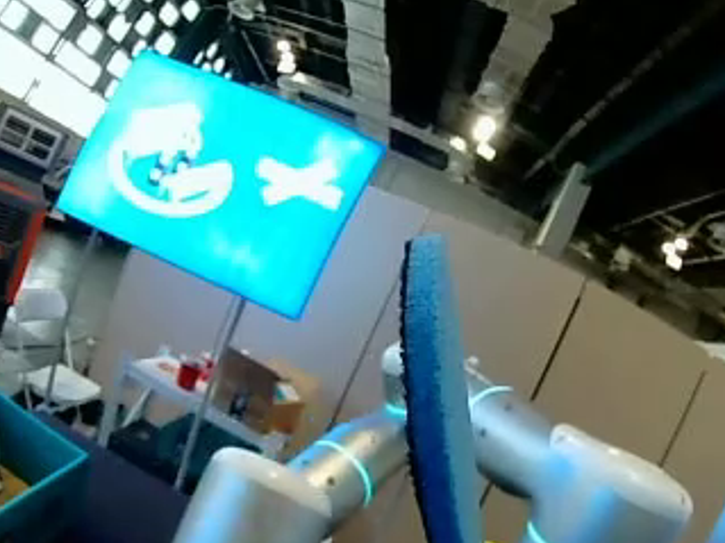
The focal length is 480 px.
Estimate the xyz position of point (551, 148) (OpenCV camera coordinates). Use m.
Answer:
(2.998, -2.136, 7.396)

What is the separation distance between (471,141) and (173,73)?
7.377 metres

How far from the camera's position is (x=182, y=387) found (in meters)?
1.901

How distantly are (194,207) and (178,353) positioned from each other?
1.107 meters

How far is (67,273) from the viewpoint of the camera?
4795 mm

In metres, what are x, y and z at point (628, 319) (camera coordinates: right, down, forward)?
(1.243, 0.196, 2.012)

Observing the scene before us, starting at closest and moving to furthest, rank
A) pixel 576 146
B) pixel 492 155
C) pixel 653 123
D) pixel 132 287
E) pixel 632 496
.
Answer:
pixel 632 496, pixel 132 287, pixel 653 123, pixel 576 146, pixel 492 155

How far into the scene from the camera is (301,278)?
1571mm

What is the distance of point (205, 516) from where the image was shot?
274 millimetres

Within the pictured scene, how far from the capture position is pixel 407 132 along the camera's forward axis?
8699mm

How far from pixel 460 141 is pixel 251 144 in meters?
7.544

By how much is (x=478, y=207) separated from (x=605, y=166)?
9.011 feet

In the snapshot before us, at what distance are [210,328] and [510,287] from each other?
149.5 centimetres

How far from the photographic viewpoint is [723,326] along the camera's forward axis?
23.205 feet

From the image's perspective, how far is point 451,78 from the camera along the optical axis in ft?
23.634

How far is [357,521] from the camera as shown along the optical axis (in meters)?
2.098

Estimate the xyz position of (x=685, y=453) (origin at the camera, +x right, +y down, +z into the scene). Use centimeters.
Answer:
(159.1, 87.4, 187.2)

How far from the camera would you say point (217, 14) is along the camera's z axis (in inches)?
311.27

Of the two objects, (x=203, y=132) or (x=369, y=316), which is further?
(x=369, y=316)

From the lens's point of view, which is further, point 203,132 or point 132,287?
point 132,287

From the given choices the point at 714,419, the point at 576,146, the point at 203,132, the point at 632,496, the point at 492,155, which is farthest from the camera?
the point at 492,155

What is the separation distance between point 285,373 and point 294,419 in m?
0.322

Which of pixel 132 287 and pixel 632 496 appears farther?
pixel 132 287
